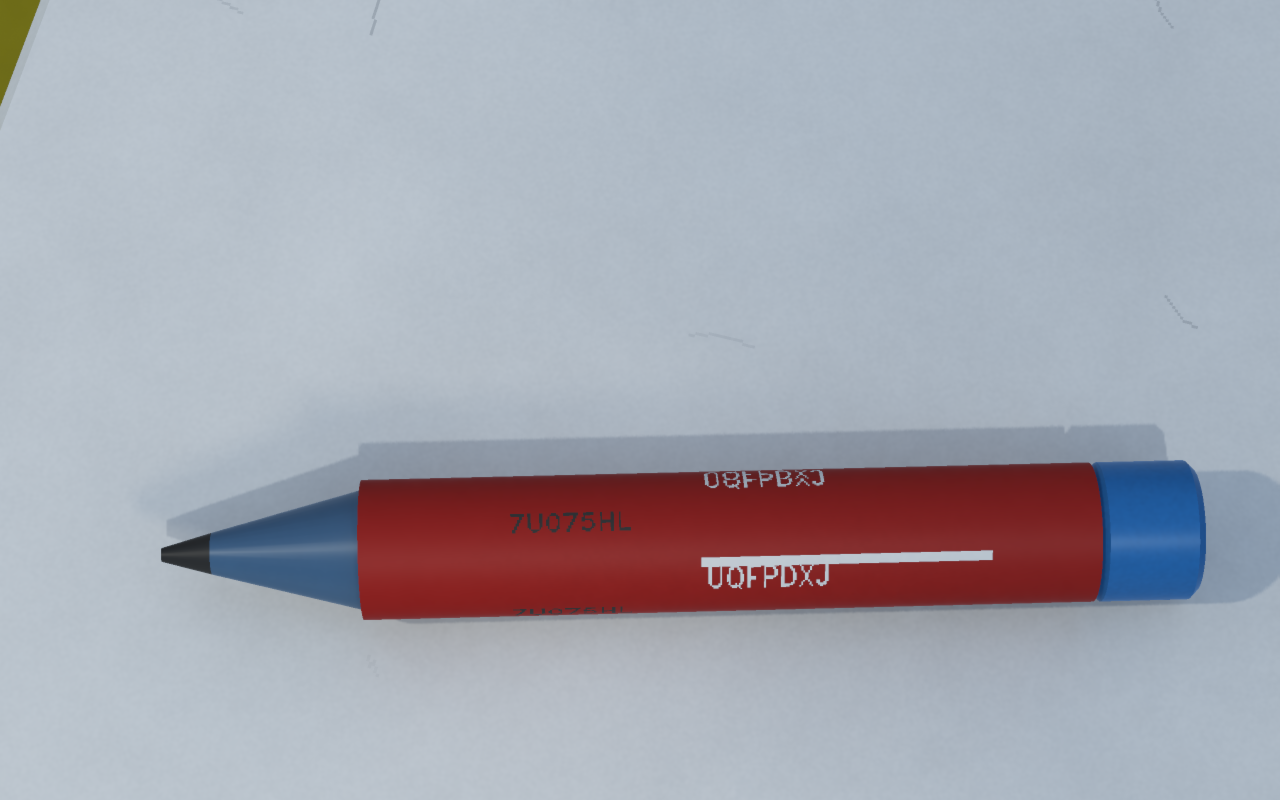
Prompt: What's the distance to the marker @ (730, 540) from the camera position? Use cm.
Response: Close to 36.2 cm.

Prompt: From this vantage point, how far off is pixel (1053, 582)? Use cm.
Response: The camera is 36.5 cm from pixel (1053, 582).

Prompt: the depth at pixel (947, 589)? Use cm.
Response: Its depth is about 36.5 cm.

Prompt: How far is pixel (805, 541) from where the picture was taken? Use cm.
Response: Close to 36.2 cm.

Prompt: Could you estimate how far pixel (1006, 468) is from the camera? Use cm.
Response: I'd say 36.9 cm.

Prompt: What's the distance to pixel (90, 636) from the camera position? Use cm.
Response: I'd estimate 37.5 cm.

